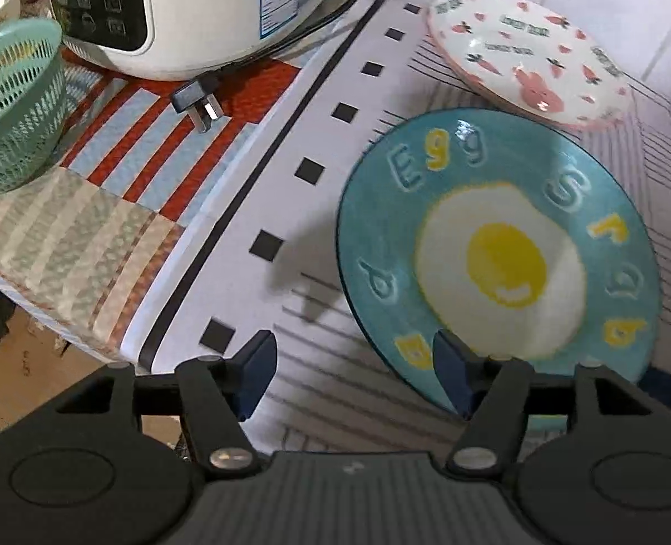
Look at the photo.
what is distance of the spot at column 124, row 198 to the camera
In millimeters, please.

238

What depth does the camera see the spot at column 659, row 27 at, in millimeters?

285

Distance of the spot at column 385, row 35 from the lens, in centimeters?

31.6

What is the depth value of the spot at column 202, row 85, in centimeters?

24.6

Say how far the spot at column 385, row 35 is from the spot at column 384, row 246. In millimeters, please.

215

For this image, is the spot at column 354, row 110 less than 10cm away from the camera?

no

